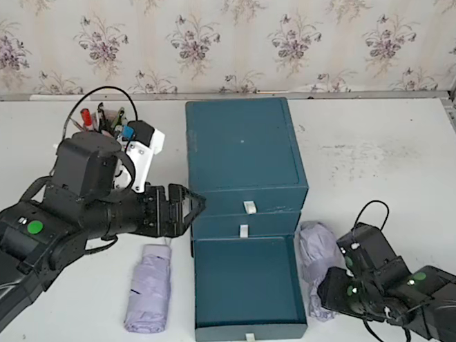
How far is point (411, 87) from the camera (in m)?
1.281
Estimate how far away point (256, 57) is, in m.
1.204
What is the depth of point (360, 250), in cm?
68.7
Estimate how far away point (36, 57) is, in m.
1.172
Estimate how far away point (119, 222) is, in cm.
60.5
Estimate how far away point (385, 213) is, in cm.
75.9
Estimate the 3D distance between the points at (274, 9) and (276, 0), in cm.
2.0
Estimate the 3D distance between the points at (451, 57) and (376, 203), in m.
0.660
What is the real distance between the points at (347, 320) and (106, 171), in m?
0.558
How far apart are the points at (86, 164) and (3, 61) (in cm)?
76.6
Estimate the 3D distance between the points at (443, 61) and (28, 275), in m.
1.093
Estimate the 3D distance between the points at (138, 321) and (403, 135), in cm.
72.9
